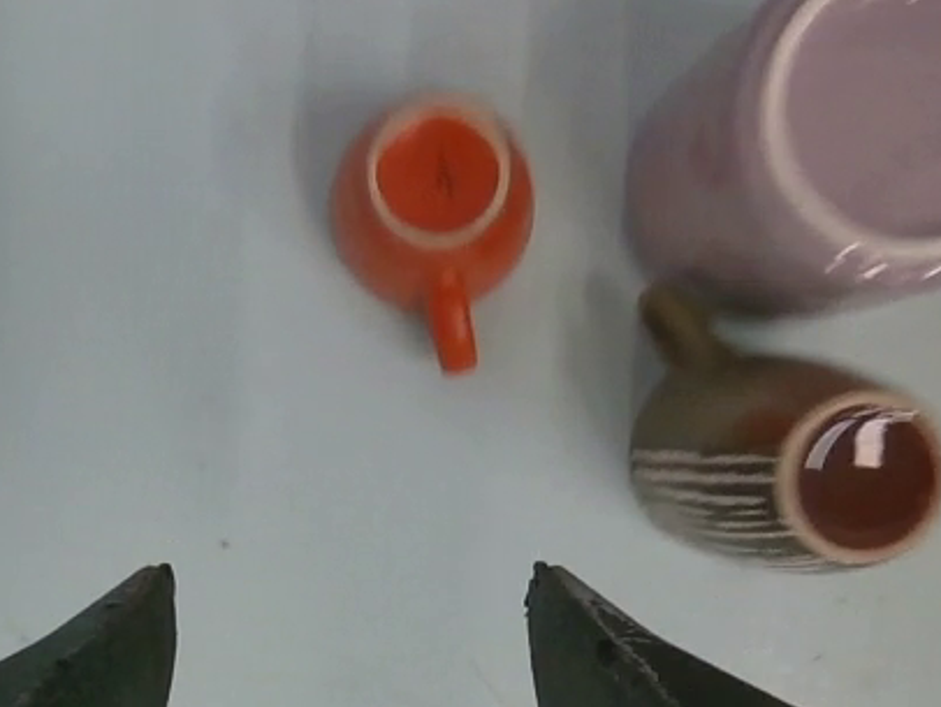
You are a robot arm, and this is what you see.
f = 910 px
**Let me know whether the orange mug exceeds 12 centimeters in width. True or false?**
false

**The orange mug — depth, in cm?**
24.4 centimeters

